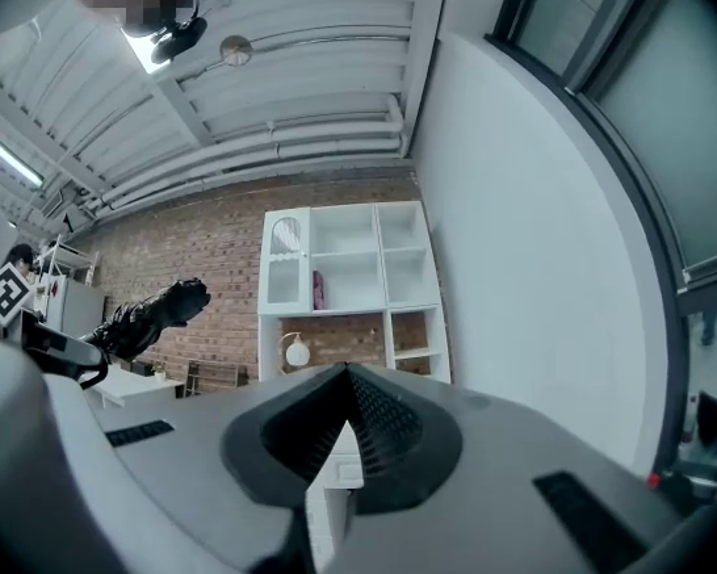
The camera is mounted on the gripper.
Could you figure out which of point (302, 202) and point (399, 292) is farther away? point (302, 202)
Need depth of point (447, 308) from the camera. around 4.4 feet
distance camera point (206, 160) around 4.3 feet
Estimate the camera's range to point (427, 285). around 3.8 feet
